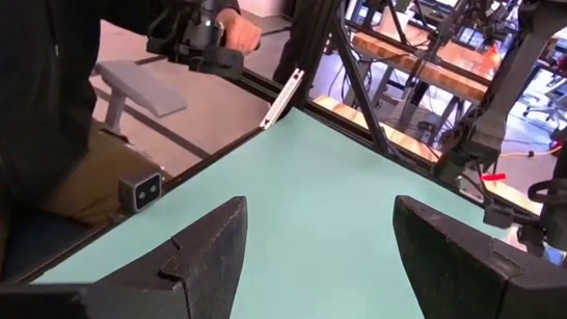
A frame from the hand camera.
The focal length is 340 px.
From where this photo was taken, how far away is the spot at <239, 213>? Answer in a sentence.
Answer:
The spot at <239, 213> is at a depth of 9.4 cm.
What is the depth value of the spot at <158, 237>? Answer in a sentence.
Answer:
In camera coordinates, the spot at <158, 237> has a depth of 43.1 cm.
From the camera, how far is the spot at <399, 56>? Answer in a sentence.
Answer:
Relative to the camera, the spot at <399, 56> sits at a depth of 247.4 cm.
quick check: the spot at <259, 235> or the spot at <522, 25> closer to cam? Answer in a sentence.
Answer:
In the comparison between the spot at <259, 235> and the spot at <522, 25>, the closer to the camera is the spot at <259, 235>.
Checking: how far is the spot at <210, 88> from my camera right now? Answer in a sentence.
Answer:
The z-distance from the camera to the spot at <210, 88> is 242.1 cm.
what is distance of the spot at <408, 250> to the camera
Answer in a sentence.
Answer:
The spot at <408, 250> sits 9.6 cm from the camera.
